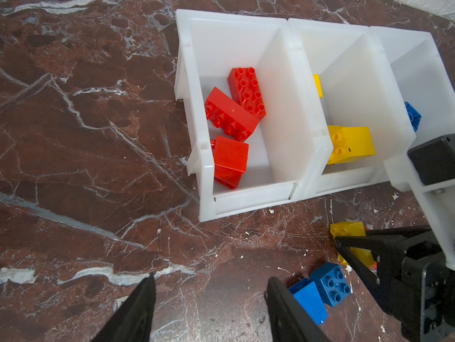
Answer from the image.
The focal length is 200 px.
[request] Which way must the camera pan, left or right, for the small yellow lego at <351, 140> to leave the frame without ever passing the middle?
[reply] left
[request] Looking at a transparency of this image from its reverse side, is the small yellow lego at <351, 140> to the right or left?
[reply] left
[request] From the camera's view, to catch the red lego at <228, 115> before it topples sideways into the blue plastic brick at <334, 288>, put the support on its right or left side?
[reply] right
[request] Turn the picture a quarter turn counterclockwise: would the blue plastic brick at <334, 288> be below or above the red lego at <228, 115>?
[reply] above
